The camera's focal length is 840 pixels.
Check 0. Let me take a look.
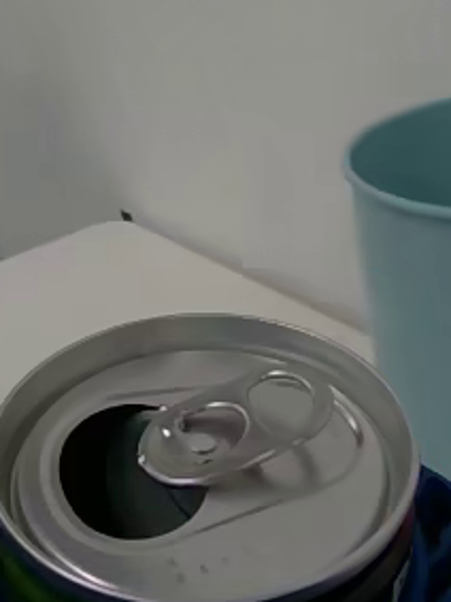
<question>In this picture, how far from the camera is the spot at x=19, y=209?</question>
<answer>131.6 centimetres</answer>
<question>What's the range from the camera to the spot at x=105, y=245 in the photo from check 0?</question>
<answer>89.8 centimetres</answer>
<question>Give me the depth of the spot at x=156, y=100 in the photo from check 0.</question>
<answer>81.6 centimetres</answer>
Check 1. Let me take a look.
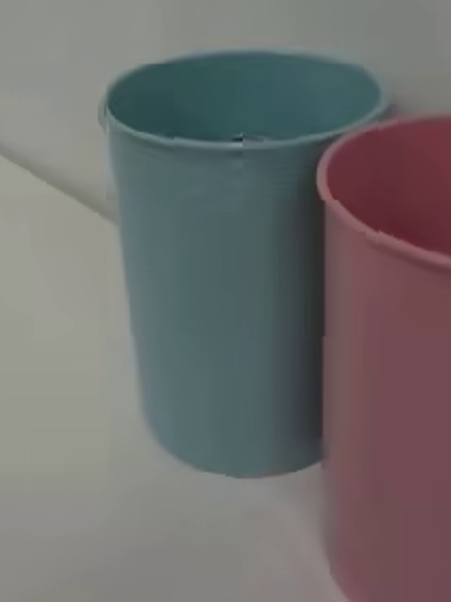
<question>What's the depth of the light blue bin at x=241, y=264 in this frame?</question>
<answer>44.1 centimetres</answer>
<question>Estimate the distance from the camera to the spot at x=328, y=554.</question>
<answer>47.6 centimetres</answer>
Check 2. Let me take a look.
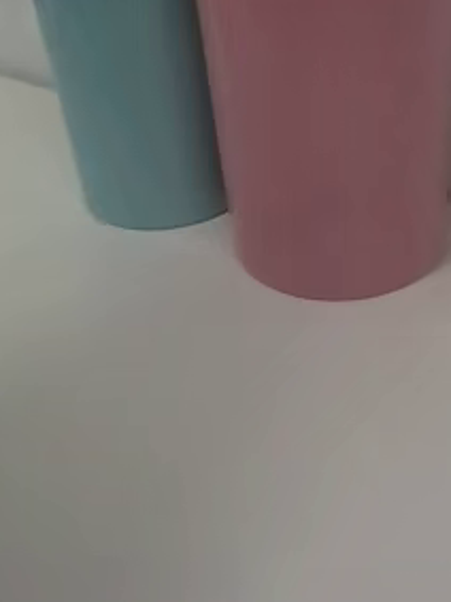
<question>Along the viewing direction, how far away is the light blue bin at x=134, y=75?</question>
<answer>56.5 centimetres</answer>
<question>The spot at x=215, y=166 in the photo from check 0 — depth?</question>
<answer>77.1 centimetres</answer>
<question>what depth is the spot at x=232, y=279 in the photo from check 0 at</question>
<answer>77.8 centimetres</answer>
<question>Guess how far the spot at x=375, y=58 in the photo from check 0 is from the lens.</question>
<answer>54.7 centimetres</answer>
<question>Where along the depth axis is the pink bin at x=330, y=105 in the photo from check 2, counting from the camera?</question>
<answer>46.9 centimetres</answer>
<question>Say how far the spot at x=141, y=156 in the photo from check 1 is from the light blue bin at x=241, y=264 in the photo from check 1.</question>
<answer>7.7 centimetres</answer>
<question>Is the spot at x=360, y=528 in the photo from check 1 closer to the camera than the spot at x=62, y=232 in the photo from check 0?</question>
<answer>yes</answer>
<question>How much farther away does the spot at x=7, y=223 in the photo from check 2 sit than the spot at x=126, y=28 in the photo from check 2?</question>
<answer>13.5 centimetres</answer>
